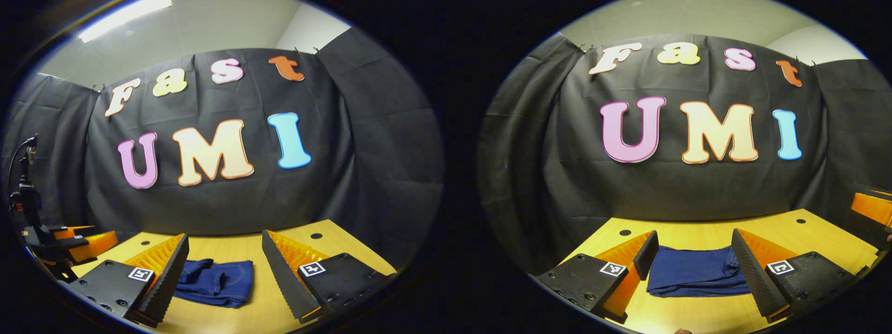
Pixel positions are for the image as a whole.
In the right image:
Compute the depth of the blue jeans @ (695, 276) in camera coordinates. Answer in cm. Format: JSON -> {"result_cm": 25.9}
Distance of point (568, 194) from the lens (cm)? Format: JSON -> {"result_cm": 61.0}
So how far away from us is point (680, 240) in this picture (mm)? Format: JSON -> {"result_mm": 457}
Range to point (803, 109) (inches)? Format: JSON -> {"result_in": 18.8}
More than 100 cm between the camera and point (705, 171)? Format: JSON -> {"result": false}
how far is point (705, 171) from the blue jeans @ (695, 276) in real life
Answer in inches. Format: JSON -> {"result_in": 16.6}
